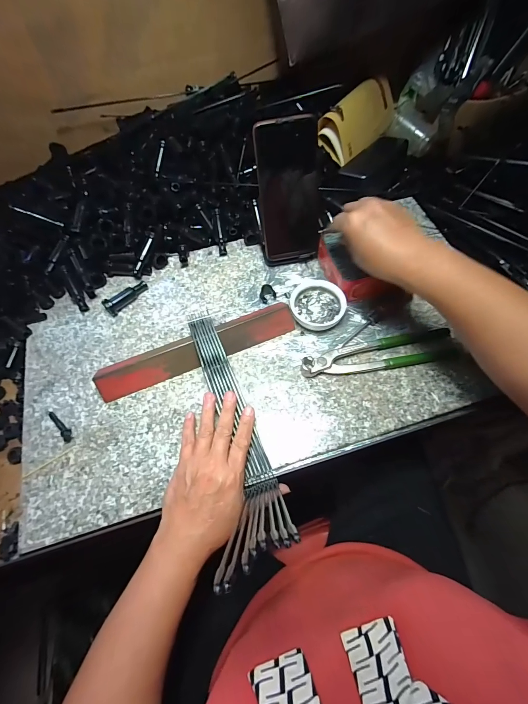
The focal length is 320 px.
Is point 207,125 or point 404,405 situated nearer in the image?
point 404,405

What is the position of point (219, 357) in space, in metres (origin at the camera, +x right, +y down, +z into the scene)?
(-0.056, 0.007, 0.398)

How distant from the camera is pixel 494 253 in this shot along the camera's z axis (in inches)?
18.70

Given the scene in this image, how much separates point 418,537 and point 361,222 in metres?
0.431

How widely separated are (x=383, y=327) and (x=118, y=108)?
0.543 meters

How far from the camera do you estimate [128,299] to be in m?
0.461

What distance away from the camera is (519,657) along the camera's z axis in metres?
0.181

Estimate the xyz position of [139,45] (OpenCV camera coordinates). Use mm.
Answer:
(-178, -440, 456)

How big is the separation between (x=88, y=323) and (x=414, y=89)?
68.4 cm

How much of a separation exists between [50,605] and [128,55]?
4.471ft

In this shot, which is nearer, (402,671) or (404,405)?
(402,671)

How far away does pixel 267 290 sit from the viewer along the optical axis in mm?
450

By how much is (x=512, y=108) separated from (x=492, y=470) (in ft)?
2.523

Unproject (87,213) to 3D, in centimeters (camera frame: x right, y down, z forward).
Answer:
(-26.0, -20.4, 46.7)

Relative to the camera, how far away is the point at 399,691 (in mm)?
188

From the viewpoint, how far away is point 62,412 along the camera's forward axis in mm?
394

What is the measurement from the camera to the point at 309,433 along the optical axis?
0.371 metres

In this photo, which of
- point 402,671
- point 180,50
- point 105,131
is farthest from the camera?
point 105,131

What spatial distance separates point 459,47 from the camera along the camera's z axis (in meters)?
0.506

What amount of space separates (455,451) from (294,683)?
83.2cm

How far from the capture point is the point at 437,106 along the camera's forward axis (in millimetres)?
538

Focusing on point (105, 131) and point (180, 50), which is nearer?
point (180, 50)

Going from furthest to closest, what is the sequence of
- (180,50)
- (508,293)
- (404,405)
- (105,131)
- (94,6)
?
(105,131) > (180,50) > (94,6) > (404,405) > (508,293)
